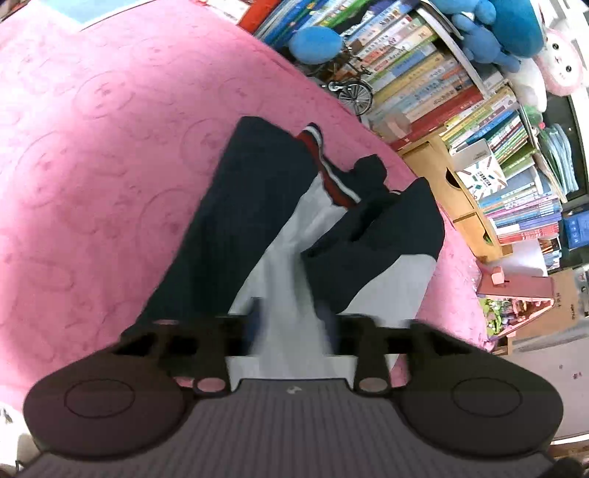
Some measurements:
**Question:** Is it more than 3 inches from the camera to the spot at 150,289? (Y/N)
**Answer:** Y

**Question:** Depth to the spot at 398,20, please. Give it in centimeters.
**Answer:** Roughly 30.7 centimeters

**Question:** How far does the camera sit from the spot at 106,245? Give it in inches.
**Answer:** Roughly 6.4 inches

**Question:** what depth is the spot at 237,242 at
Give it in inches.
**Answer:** Roughly 8.2 inches

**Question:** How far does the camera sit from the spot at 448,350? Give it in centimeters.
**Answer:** Roughly 7.3 centimeters

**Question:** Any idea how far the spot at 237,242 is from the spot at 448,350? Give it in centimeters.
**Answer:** Roughly 16.7 centimeters

